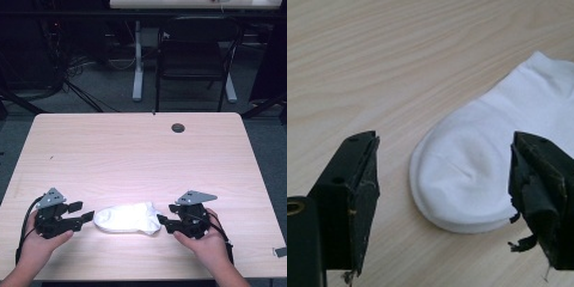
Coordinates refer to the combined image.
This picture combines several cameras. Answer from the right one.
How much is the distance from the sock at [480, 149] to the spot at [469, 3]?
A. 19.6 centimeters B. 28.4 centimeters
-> A.
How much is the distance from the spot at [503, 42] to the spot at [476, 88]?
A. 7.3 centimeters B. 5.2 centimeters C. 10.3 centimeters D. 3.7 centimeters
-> A.
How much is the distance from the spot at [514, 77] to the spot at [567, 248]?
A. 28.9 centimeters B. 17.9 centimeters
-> B.
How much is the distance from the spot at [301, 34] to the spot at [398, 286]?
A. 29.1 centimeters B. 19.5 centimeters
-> B.
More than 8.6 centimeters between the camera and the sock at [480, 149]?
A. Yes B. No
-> A.
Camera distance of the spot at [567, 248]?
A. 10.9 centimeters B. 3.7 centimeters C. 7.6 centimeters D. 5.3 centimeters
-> C.
